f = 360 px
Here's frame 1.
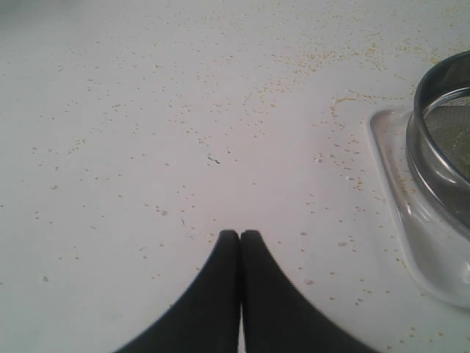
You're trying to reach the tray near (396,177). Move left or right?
right
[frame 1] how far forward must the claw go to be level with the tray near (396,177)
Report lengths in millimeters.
173
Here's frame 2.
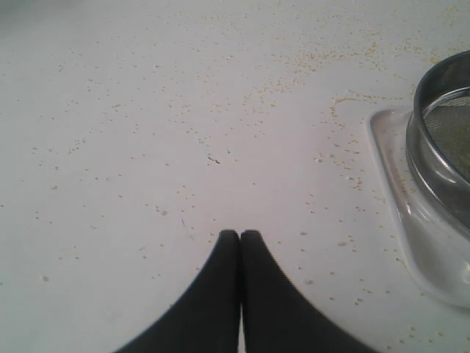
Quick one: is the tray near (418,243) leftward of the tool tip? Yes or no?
no
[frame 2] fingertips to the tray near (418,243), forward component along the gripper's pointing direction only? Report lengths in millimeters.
117
